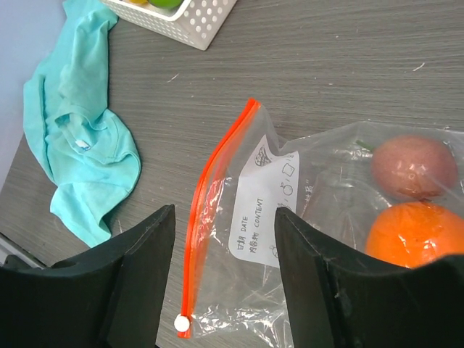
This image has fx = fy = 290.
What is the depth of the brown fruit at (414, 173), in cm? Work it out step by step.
Physical size ≈ 5.3 cm
Edges: (414, 135), (414, 198)
Apparent size = 198 − 135 = 63 px
Depth = focal length × physical size ÷ apparent size = 290 × 5.3 ÷ 63 = 24.4 cm
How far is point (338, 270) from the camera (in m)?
0.065
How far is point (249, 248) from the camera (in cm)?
24.2
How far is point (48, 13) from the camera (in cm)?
72.6
